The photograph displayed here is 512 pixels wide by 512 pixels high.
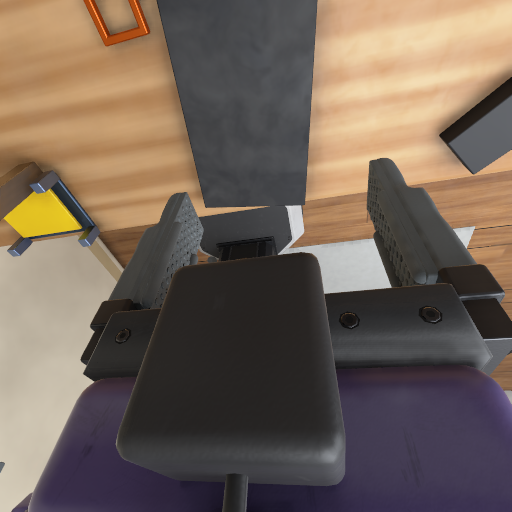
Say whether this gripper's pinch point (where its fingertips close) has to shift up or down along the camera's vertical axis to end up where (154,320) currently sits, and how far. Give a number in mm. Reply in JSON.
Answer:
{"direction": "down", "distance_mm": 50}

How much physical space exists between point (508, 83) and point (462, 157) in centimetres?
8.0

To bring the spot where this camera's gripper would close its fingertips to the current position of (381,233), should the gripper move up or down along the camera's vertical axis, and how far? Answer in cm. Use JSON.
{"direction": "down", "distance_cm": 2.1}

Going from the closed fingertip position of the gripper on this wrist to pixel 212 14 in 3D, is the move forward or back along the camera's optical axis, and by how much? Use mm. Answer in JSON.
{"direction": "forward", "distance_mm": 112}

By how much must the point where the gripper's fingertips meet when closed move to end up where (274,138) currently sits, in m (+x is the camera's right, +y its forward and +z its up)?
(0.011, 0.191, 0.113)

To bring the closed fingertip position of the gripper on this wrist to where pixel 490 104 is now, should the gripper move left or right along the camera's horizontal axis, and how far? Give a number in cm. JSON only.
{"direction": "right", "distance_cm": 24.8}

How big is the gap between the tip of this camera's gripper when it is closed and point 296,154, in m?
0.229

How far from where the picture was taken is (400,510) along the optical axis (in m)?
0.042

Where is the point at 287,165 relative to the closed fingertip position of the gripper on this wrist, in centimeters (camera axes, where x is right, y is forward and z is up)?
(3.0, 21.5, 8.8)

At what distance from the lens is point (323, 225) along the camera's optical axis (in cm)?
140.6

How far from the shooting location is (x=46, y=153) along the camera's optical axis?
0.402 metres

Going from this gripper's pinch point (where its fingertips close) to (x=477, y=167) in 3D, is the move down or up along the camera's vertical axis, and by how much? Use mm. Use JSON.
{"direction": "up", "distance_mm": 79}

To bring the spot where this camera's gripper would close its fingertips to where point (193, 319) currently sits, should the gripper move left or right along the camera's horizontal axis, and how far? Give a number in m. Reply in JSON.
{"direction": "left", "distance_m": 0.023}

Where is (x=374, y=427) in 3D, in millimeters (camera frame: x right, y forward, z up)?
(21, 50, -31)

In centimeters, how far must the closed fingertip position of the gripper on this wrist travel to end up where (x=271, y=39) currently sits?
22.0

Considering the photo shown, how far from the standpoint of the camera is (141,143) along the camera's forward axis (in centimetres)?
38.4

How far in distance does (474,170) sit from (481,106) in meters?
0.074

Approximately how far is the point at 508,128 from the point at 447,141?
0.197 feet

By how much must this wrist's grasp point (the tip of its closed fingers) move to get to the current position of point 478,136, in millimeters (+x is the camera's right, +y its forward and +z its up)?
(247, 171, 107)

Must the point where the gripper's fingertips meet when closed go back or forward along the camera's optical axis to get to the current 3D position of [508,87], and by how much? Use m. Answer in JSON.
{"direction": "forward", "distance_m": 0.147}
